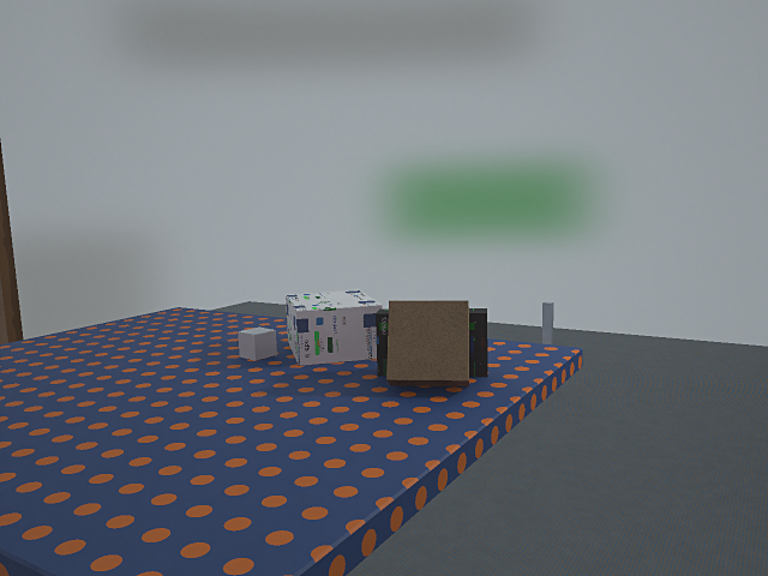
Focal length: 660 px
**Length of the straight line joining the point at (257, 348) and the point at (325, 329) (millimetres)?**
106

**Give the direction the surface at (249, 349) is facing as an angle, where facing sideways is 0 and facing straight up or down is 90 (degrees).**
0

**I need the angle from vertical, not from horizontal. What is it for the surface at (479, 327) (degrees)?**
0

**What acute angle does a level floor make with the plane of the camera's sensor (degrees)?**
81

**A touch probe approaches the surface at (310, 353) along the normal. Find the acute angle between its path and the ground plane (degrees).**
0

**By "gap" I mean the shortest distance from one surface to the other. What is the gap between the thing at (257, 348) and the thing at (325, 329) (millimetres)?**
23

